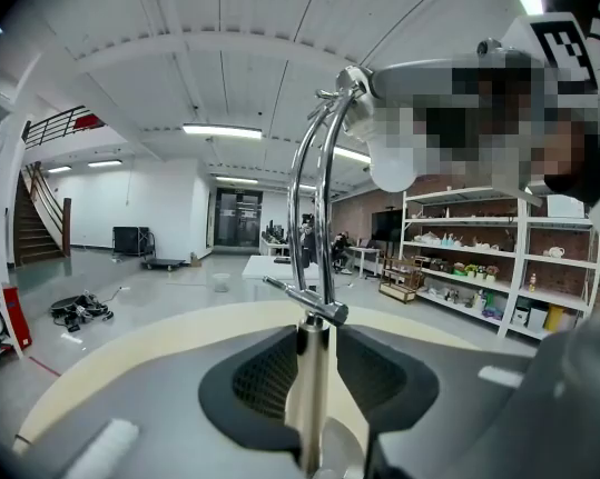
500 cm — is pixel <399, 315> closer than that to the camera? yes
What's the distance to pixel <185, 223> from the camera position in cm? roughly 390 cm
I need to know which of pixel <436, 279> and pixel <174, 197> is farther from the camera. pixel <174, 197>
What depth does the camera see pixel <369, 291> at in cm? roughly 304 cm
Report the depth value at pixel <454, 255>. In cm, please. roughly 227 cm
